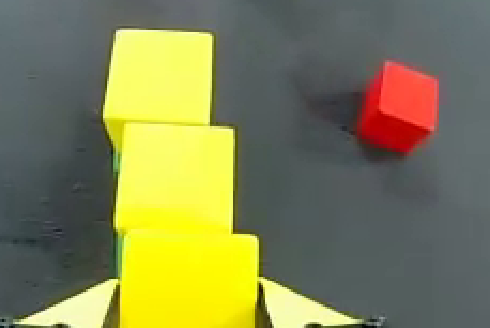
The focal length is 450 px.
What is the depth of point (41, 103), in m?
0.226
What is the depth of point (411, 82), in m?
0.202
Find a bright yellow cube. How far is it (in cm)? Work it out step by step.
Location: (176, 174)
Edge pixels: (118, 176), (233, 181)
Apparent size = sqrt((233 - 118)^2 + (181 - 176)^2) = 115 px
True size: about 3.1 cm
Depth = focal length * true size / apparent size = 450 * 3.1 / 115 = 12.1 cm
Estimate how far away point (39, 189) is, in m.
0.207
